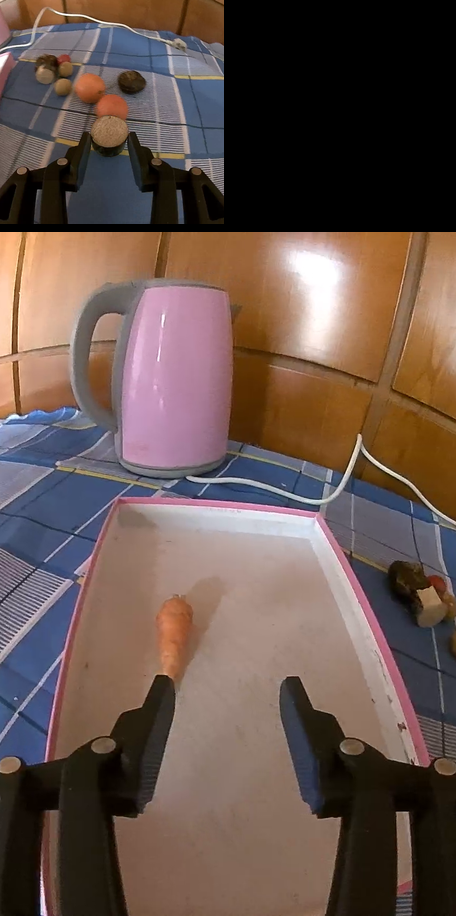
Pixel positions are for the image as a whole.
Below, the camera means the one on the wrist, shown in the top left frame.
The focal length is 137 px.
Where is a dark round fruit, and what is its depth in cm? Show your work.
Pixel: (132, 82)
Edges: (117, 82), (146, 82)
Apparent size = 146 - 117 = 29 px
True size: about 4.3 cm
Distance = focal length * true size / apparent size = 137 * 4.3 / 29 = 20.3 cm
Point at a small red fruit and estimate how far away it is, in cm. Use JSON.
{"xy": [64, 58], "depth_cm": 23.5}
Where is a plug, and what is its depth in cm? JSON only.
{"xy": [178, 44], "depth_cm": 28.5}
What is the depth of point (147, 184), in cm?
6.3
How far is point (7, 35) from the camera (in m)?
0.33
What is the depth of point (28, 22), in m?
0.40
